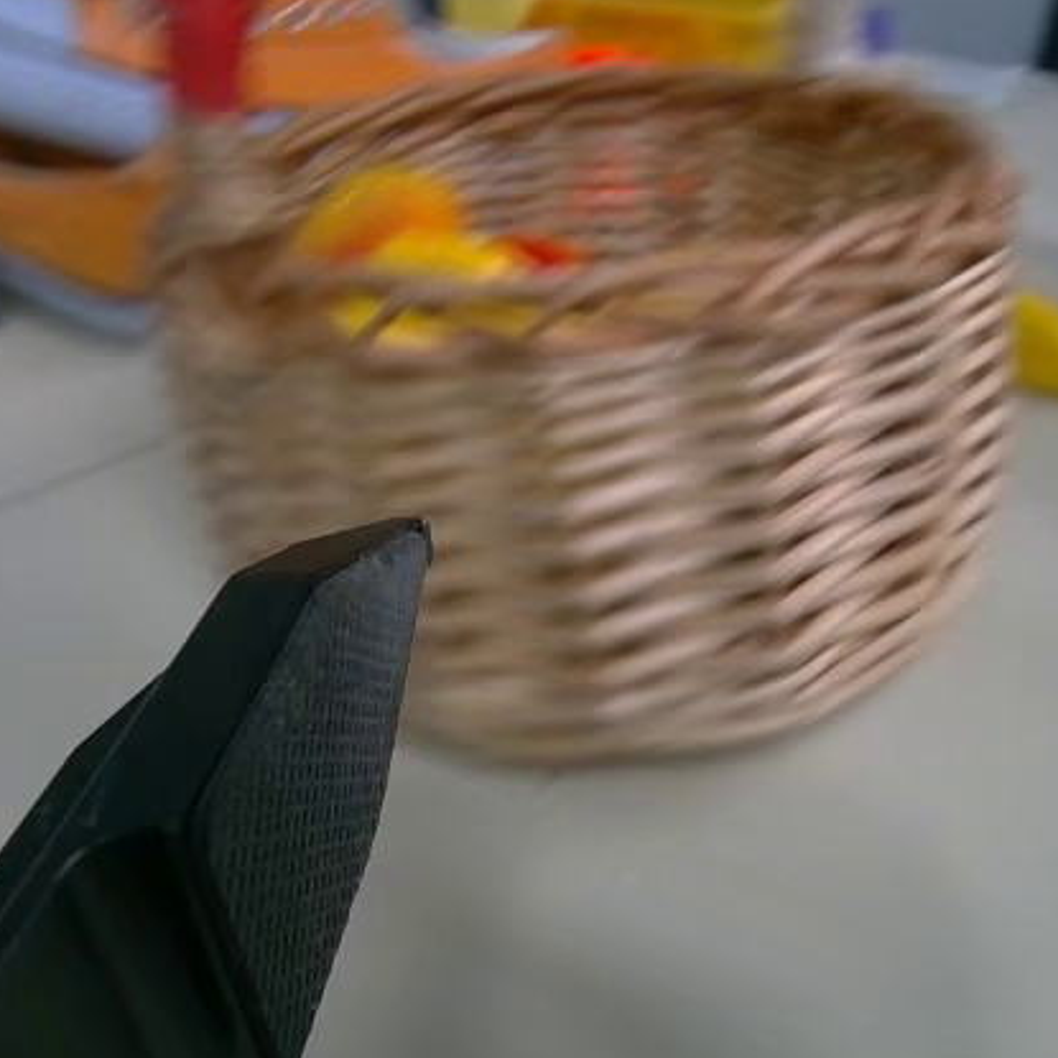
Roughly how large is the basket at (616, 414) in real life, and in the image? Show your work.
True size ≈ 16.9 cm
Edge pixels: (190, 443), (1004, 388)
Apparent size = √((1004 − 190)² + (443 − 388)²) = 816 px
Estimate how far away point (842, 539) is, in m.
0.193
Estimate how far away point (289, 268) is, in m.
0.171
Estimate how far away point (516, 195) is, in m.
0.327
